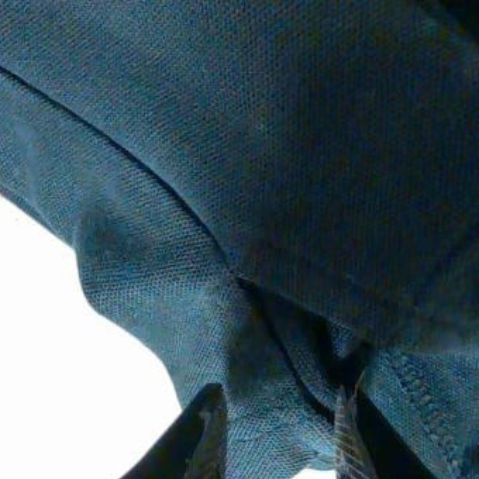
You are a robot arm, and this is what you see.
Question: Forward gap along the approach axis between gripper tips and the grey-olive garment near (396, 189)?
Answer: 3.0 cm

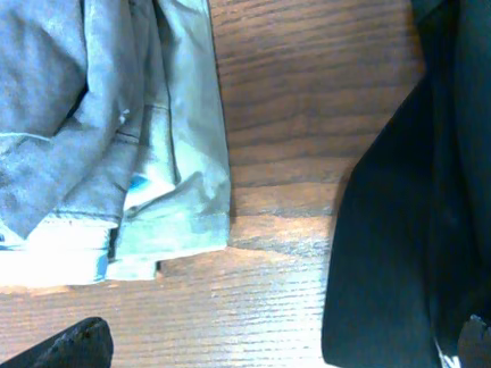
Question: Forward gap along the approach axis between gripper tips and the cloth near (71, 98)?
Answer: 6.1 cm

